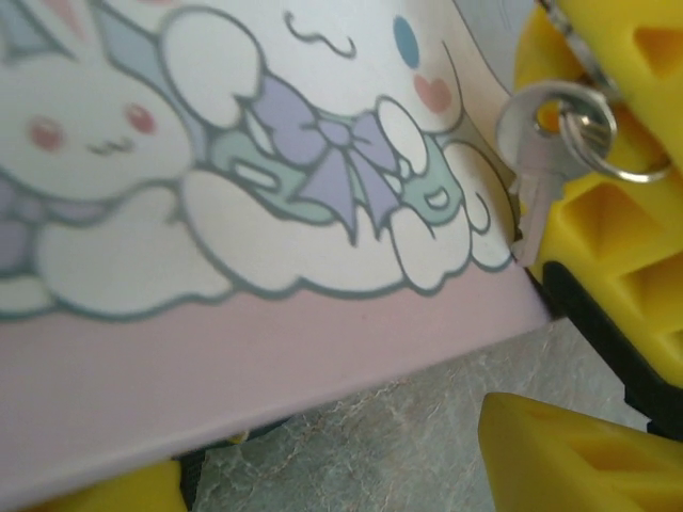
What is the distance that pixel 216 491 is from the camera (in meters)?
0.102

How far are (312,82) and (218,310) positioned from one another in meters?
0.027

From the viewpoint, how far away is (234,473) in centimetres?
10.6

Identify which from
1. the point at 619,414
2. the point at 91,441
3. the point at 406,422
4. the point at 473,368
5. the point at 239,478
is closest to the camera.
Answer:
the point at 91,441

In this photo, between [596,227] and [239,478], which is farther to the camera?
[239,478]

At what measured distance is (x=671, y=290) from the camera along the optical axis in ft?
0.192

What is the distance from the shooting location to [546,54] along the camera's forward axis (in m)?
0.051

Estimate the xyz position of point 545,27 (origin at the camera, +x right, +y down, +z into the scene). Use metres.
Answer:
(0.026, -0.028, 0.051)

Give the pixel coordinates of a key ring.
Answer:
(593, 126)

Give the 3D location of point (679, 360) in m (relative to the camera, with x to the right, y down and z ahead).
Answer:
(0.050, 0.015, 0.060)

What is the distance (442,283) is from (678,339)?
38 mm

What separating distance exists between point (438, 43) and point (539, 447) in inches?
2.64

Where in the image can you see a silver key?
(537, 160)

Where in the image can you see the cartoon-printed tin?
[267, 213]

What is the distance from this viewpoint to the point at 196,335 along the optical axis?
33 mm

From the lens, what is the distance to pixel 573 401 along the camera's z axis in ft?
0.824

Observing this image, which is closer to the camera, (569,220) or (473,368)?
(569,220)

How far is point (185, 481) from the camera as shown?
0.084 m

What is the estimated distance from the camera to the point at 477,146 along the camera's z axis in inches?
2.64

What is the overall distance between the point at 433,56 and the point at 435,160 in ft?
0.059
